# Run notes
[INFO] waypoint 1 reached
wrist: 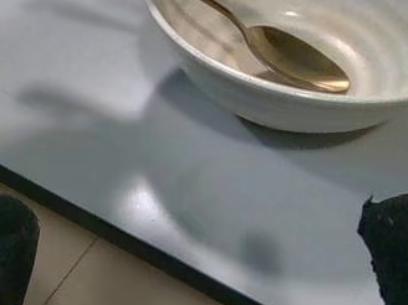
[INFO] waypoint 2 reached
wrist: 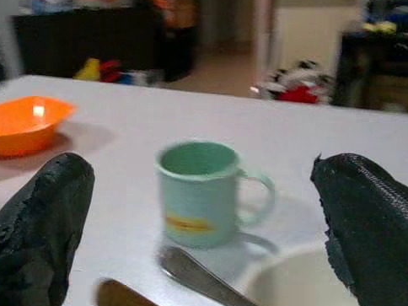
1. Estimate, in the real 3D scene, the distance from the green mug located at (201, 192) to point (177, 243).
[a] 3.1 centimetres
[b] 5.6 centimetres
b
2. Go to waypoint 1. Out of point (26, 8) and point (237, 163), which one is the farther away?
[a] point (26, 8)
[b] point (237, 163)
a
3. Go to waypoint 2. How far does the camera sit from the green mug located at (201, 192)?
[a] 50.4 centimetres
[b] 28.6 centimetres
b
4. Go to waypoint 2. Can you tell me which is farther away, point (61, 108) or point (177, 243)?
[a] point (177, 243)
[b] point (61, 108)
b
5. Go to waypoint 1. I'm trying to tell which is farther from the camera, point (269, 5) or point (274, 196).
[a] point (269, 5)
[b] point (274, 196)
a
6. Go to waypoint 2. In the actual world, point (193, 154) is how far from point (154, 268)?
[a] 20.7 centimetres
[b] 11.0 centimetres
b
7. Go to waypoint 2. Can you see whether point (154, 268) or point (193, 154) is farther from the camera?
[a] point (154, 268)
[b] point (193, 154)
b
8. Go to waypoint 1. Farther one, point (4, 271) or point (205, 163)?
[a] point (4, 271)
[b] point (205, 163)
b
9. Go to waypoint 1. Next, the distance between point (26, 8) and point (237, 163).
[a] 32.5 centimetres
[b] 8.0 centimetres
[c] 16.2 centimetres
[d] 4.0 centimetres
c
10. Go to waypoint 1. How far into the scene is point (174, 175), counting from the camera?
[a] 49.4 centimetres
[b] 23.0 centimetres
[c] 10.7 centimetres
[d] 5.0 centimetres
b
